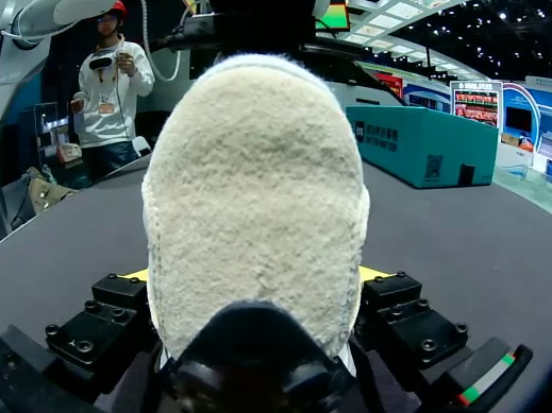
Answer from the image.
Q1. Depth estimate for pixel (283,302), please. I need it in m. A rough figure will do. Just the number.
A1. 0.05

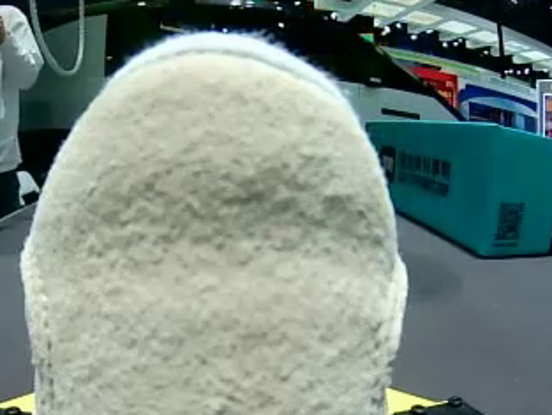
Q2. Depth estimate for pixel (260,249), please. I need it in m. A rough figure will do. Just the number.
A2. 0.05

